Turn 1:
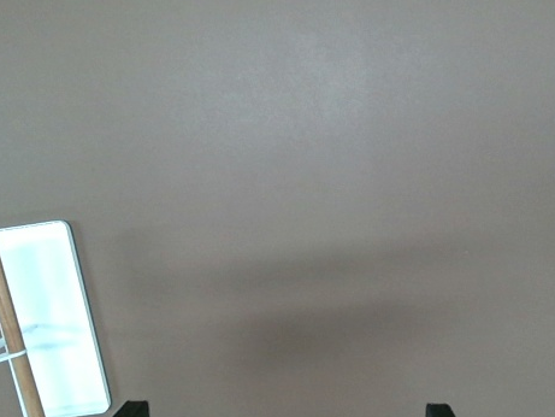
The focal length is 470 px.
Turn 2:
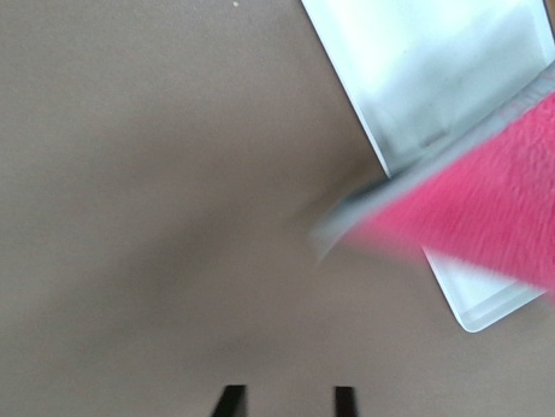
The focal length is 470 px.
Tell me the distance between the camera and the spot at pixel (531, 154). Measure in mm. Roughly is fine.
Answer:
About 123 millimeters from the camera.
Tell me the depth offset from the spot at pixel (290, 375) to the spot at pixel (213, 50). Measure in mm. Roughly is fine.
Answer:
Depth difference is -62 millimeters.
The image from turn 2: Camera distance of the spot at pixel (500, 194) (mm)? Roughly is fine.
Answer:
136 millimeters from the camera.
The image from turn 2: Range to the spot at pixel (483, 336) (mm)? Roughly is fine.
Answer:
About 288 millimeters.
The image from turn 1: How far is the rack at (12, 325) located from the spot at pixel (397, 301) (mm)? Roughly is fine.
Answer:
Somewhere around 406 millimeters.
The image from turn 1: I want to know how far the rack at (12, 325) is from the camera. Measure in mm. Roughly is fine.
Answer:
That's 476 millimeters.
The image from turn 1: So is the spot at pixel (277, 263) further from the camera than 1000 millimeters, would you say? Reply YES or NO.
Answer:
NO
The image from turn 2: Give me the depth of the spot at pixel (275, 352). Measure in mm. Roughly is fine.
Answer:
About 272 millimeters.
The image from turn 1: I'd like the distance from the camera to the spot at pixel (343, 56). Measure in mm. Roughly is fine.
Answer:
I'd say 511 millimeters.
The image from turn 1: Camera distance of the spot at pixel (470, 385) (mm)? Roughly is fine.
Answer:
The spot at pixel (470, 385) sits about 541 millimeters away.
